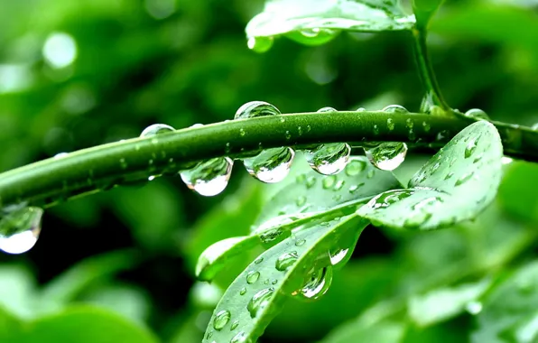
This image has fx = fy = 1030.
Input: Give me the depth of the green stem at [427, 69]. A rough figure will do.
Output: 94 mm
